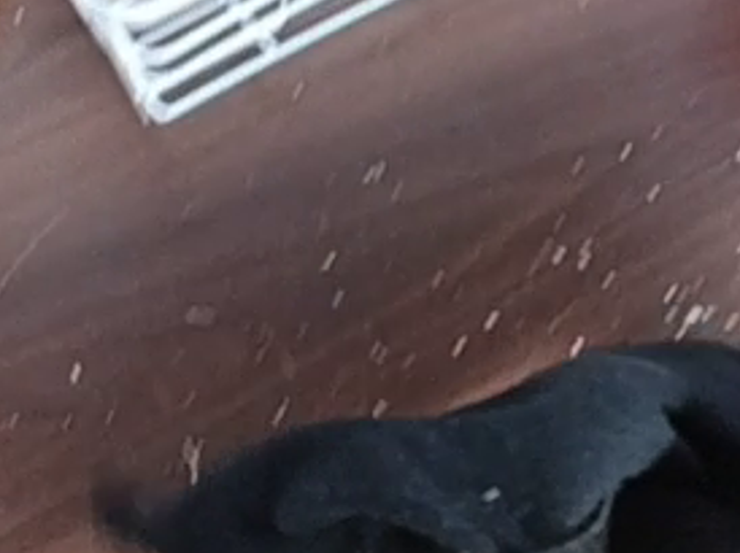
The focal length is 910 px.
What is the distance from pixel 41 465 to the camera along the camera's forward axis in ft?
1.19

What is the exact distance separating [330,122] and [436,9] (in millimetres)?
92

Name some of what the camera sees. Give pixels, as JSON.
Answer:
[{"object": "black cloth", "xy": [730, 422]}]

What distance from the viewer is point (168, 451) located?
1.212ft

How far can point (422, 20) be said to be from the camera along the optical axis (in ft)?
1.52

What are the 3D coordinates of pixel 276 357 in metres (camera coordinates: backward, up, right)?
(-0.388, -0.034, -0.040)

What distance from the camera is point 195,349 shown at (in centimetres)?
38.7

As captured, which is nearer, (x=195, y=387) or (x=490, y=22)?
(x=195, y=387)

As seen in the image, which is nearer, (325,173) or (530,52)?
(325,173)

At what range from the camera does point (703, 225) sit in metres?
0.43

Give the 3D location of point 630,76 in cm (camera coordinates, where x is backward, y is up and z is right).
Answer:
(-46.0, 10.7, 13.7)

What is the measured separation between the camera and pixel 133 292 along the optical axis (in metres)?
0.40

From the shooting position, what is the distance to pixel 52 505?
357 mm

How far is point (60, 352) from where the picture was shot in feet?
1.26

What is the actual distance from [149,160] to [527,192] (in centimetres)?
18.1

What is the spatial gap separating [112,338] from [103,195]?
0.229ft

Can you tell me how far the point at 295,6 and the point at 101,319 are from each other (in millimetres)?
192
